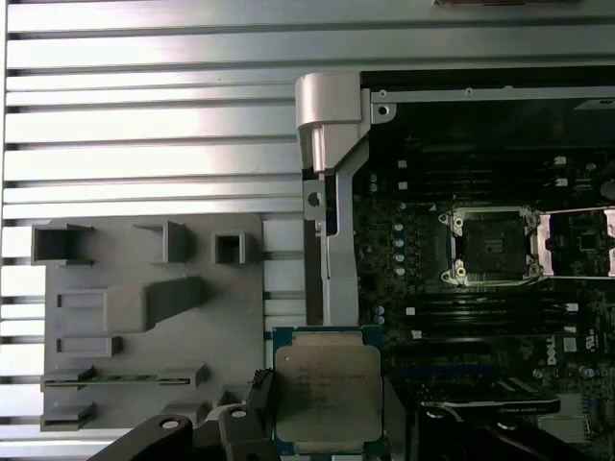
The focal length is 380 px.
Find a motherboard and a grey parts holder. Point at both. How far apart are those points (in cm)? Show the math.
Motherboard: at (483, 247), depth ~ 35.9 cm
Grey parts holder: at (193, 326), depth ~ 37.5 cm
Offset in the image plane ~ 28.9 cm
Depth offset = 37.5 - 35.9 = 1.6 cm
Straight-line distance = sqrt(offset in the image plane**2 + depth offset**2) = sqrt(28.9**2 + 1.6**2) = 28.9 cm
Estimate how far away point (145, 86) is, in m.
0.396
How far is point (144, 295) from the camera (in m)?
0.239
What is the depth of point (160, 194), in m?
0.389
